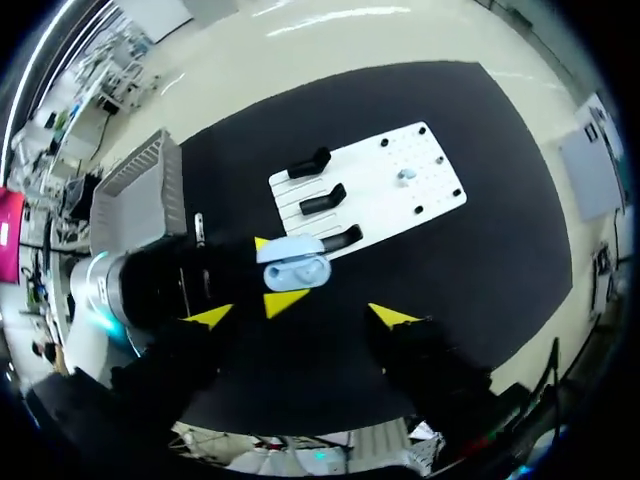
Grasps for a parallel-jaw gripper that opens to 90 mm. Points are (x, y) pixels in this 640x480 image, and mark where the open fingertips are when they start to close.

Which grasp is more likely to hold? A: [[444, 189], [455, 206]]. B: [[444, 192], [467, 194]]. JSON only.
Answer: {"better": "B", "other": "misses"}

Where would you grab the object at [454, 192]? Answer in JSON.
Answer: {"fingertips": [[450, 184], [461, 201]]}

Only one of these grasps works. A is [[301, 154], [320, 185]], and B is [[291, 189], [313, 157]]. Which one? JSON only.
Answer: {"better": "A", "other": "finger_hits_object"}

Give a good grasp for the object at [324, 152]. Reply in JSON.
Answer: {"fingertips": [[304, 158], [316, 181]]}

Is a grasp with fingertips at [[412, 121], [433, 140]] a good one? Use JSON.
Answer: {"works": true}

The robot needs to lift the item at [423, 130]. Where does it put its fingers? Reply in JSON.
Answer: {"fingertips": [[413, 125], [430, 137]]}

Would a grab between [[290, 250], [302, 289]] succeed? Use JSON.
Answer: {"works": false, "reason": "too_narrow"}

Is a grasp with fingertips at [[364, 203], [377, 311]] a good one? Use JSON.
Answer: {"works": false, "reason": "misses"}

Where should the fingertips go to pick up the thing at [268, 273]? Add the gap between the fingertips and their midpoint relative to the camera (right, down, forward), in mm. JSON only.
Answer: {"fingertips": [[284, 229], [309, 310]], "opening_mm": 70, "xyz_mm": [-9, 29, 170]}

